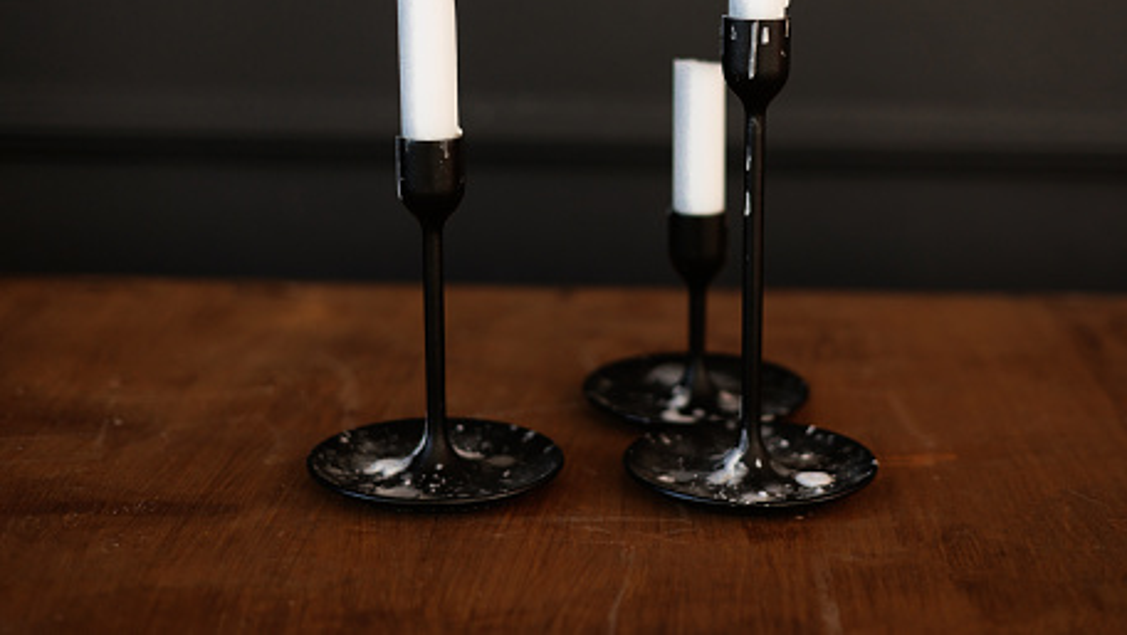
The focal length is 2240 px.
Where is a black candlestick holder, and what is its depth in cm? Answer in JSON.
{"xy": [750, 443], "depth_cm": 88.1}
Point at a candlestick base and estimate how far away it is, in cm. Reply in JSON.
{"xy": [745, 478], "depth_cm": 87.3}
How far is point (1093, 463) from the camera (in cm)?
91.2
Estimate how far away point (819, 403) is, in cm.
98.7
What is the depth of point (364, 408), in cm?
97.6
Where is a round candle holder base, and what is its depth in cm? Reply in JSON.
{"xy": [426, 478], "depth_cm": 87.3}
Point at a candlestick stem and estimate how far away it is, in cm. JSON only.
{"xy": [752, 277], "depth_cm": 85.9}
